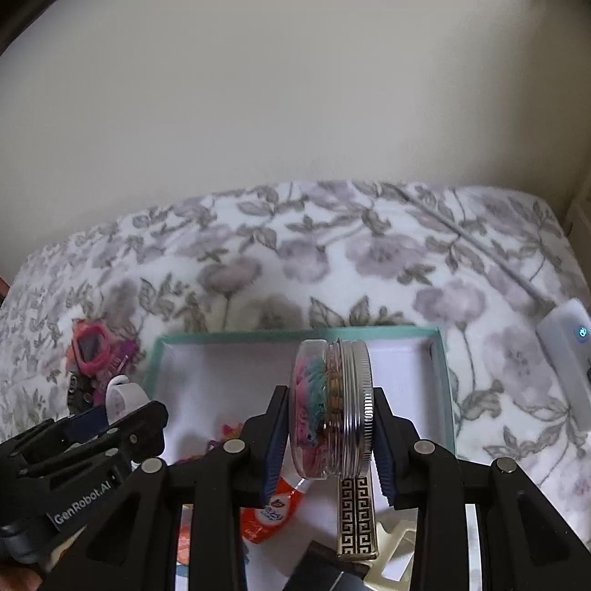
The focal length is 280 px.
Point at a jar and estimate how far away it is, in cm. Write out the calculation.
Location: (332, 386)
Endpoints: (289, 409), (373, 409)
Size in the image = 373 − 289 = 84 px
Actual size ≈ 2.9 cm
Distance from the camera = focal length × actual size ÷ size in the image = 280 × 2.9 ÷ 84 = 9.7 cm
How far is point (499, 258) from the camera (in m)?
0.242
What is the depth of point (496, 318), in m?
0.214
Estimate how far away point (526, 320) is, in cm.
20.9
